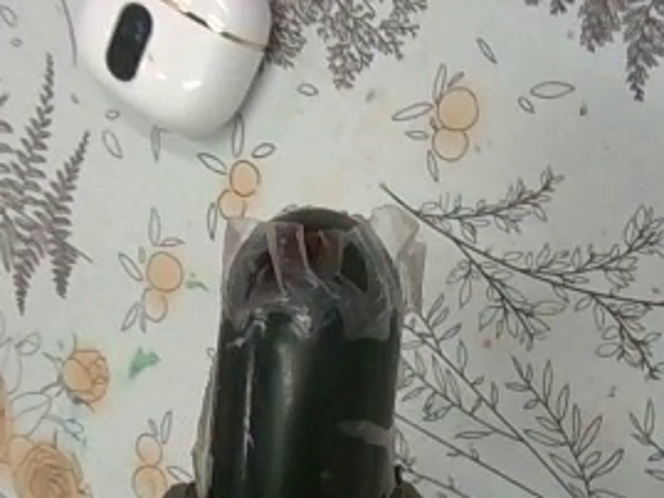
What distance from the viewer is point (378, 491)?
0.119m

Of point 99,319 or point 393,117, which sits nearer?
point 393,117

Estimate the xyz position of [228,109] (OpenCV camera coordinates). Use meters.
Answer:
(-0.026, -0.034, 0.247)

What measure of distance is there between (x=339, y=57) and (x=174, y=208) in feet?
0.206

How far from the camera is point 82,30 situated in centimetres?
25.8

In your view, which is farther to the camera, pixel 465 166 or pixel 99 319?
pixel 99 319

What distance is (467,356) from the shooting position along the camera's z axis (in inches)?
8.78

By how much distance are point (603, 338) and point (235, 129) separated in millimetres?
110

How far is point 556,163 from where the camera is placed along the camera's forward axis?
0.702 ft

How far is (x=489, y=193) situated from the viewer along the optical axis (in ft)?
0.728

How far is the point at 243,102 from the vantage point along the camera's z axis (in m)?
0.257

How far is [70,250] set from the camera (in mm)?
290

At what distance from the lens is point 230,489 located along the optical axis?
11.8 centimetres

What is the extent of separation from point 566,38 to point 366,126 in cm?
5.1

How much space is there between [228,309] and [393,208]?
0.374 ft

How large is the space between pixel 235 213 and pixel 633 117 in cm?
10.3

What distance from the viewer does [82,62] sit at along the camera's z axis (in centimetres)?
26.1

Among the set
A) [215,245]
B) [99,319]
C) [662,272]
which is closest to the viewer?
[662,272]

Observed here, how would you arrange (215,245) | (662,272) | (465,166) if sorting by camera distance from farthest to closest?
(215,245)
(465,166)
(662,272)

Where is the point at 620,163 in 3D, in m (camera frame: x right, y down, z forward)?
(0.060, -0.017, 0.207)

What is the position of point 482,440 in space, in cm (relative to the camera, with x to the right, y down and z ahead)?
(3.5, 4.4, 22.0)

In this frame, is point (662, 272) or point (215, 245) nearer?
point (662, 272)
